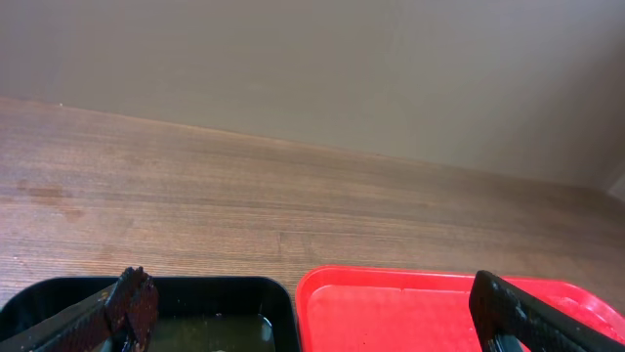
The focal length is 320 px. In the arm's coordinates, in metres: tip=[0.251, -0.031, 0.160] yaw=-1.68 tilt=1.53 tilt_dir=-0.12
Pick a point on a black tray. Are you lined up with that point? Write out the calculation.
Black tray: pixel (227, 314)
Going straight down, the gripper lands: below the image
Error right in the image ≈ -0.031 m
Error up in the image ≈ 0.112 m
Image right, in the arm's axes = (cos(yaw), sin(yaw)) = (cos(-1.68), sin(-1.68)) = (-0.109, -0.994)
Image up, in the arm's axes = (-sin(yaw), cos(yaw)) = (0.994, -0.109)
Move = error right × image right + error up × image up = -0.031 × (-0.109, -0.994) + 0.112 × (0.994, -0.109) = (0.115, 0.019) m
New position = tip + move = (0.251, -0.031) + (0.115, 0.019) = (0.366, -0.012) m
Distance to move = √(0.115² + 0.019²) = 0.117 m
Lined up (within 0.02 m)? 0.117 ≥ 0.02, so no
